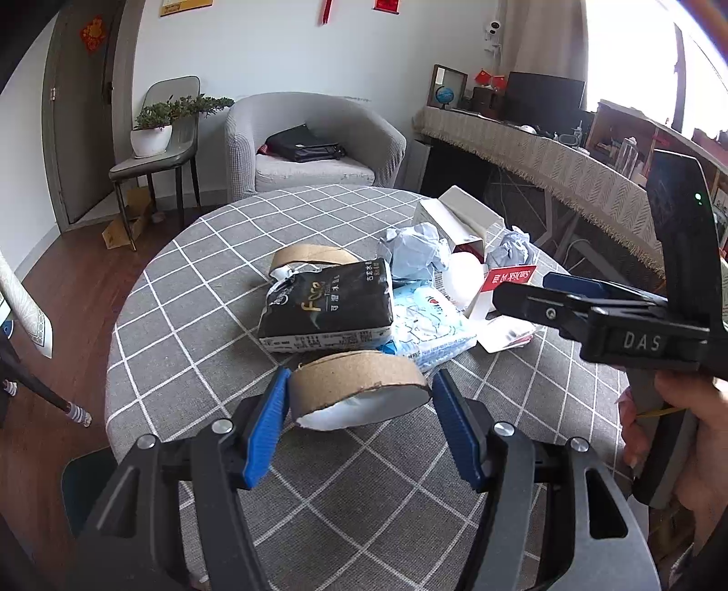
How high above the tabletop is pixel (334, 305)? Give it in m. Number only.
0.032

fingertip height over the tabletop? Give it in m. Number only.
0.018

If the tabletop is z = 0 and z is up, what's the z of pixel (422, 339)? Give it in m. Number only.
0.018

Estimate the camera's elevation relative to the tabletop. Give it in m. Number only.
0.130

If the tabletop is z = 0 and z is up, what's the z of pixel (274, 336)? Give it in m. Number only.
0.020

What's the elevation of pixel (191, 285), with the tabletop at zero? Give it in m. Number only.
0.000

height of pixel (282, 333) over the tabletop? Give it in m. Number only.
0.022

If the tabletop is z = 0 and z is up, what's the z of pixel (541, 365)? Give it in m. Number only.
0.000

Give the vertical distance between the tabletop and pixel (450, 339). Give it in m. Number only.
0.018

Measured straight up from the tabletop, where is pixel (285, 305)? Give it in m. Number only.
0.027

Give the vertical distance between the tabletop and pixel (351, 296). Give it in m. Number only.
0.035

